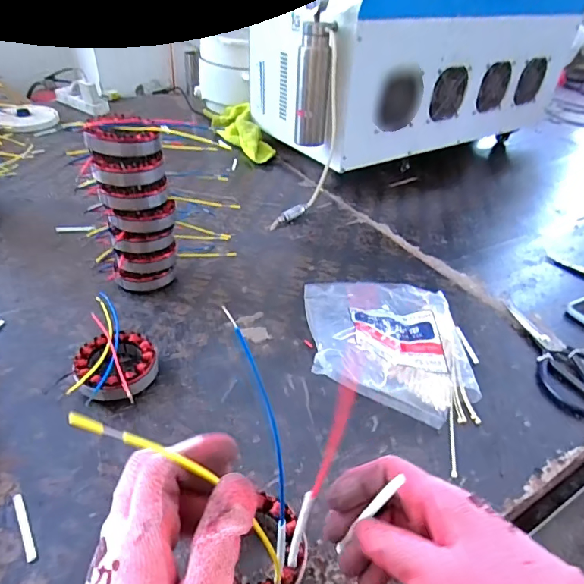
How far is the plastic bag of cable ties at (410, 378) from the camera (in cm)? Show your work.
Edge pixels: (303, 287), (481, 421)
Physical size: about 27.3 cm
Size in pixels = sqrt((481 - 303)^2 + (421 - 287)^2) = 223 px
Focal length: about 440 px
Depth = focal length * physical size / size in pixels = 440 * 27.3 / 223 = 53.9 cm
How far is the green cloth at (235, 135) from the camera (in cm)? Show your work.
Edge pixels: (226, 107), (260, 165)
Physical size: about 17.3 cm
Size in pixels = sqrt((260 - 226)^2 + (165 - 107)^2) = 67 px
Depth = focal length * physical size / size in pixels = 440 * 17.3 / 67 = 113.6 cm
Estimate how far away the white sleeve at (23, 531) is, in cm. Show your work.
Edge pixels: (17, 493), (33, 562)
Physical size: about 5.9 cm
Size in pixels = sqrt((33 - 17)^2 + (562 - 493)^2) = 71 px
Depth = focal length * physical size / size in pixels = 440 * 5.9 / 71 = 36.6 cm
